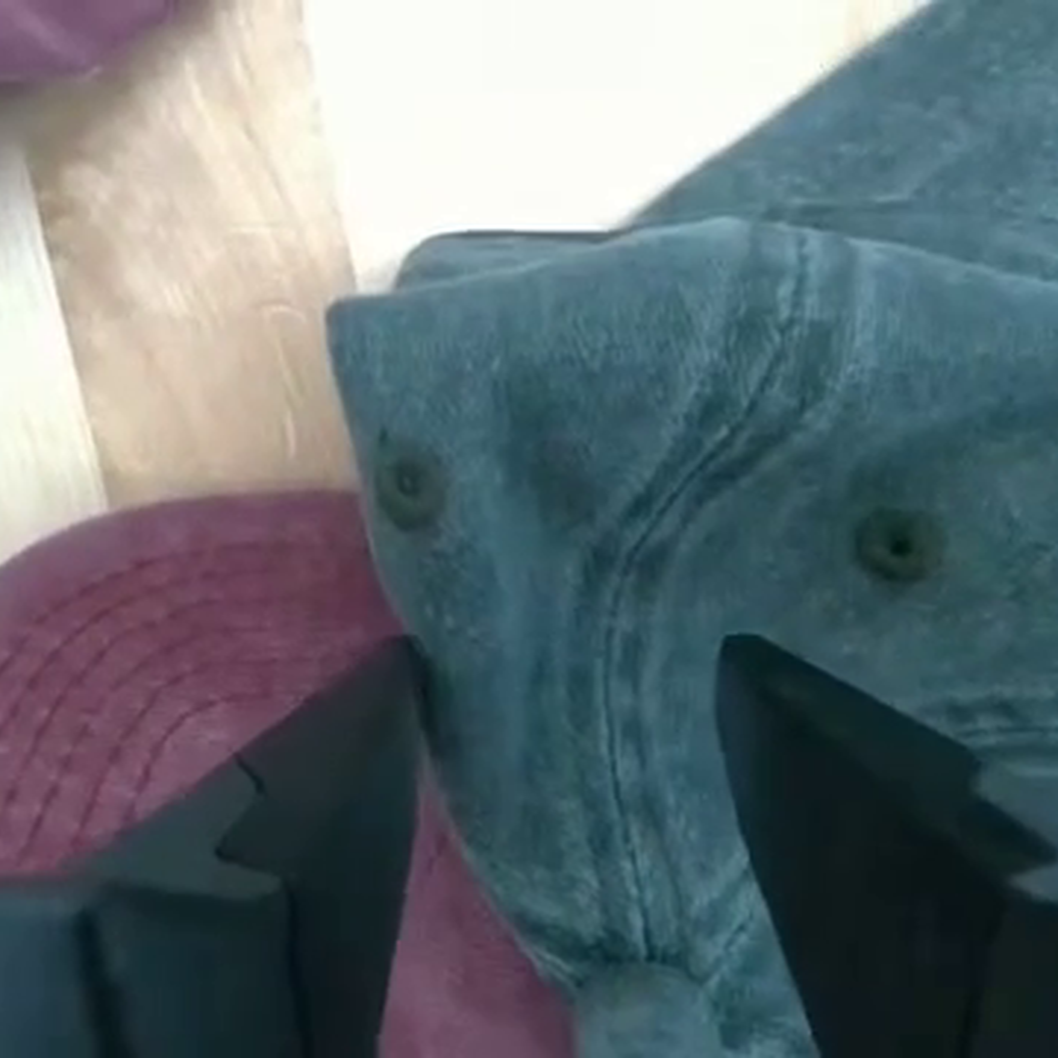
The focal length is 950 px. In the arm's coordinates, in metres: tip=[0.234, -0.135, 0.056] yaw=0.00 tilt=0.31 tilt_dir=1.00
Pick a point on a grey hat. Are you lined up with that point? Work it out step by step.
Grey hat: pixel (941, 412)
Spot straight below the gripper: (554, 684)
Error right in the image: about 0.039 m
Error up in the image: about 0.031 m
Image right, in the arm's axes = (cos(yaw), sin(yaw)) = (cos(0.00), sin(0.00)) = (1.000, 0.000)
Image up, in the arm's axes = (-sin(yaw), cos(yaw)) = (0.000, 1.000)
Move = error right * image right + error up * image up = 0.039 * (1.000, 0.000) + 0.031 * (0.000, 1.000) = (0.039, 0.031) m
Goal = tip + move = (0.234, -0.135) + (0.039, 0.031) = (0.273, -0.104) m
Distance to move = sqrt(0.039^2 + 0.031^2) = 0.050 m
Lined up (within 0.02 m)? 0.050 >= 0.02, so no
